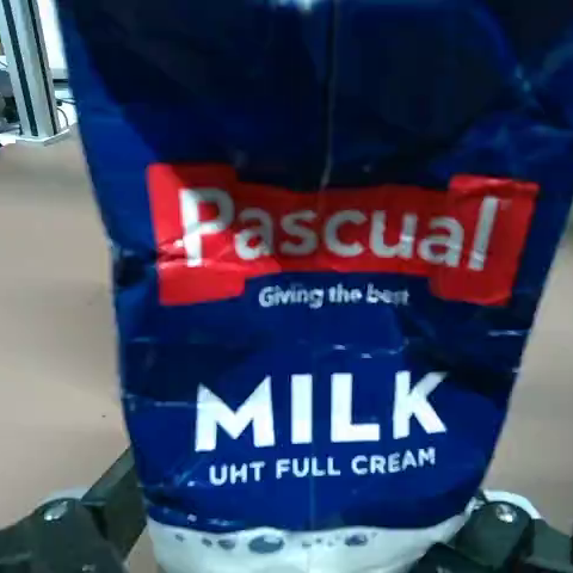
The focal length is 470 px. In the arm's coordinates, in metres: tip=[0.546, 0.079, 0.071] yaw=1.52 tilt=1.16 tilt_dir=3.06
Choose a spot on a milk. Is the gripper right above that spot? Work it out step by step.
Milk: at (321, 334)
Spot straight below the gripper: (292, 562)
Error right in the picture ≈ 0.003 m
Error up in the picture ≈ -0.052 m (measured in the arm's xy plane; from this camera angle, the point appears above the landing spot)
Picture right, in the arm's axes = (cos(yaw), sin(yaw)) = (cos(1.52), sin(1.52)) = (0.051, 0.999)
Picture up, in the arm's axes = (-sin(yaw), cos(yaw)) = (-0.999, 0.051)
Move = error right * picture right + error up * picture up = 0.003 * (0.051, 0.999) + (-0.052) * (-0.999, 0.051) = (0.052, 0.000) m
Goal = tip + move = (0.546, 0.079) + (0.052, 0.000) = (0.598, 0.079) m
Length of the move = sqrt(0.052^2 + 0.000^2) = 0.052 m
Lined up (within 0.02 m)? 0.052 >= 0.02, so no
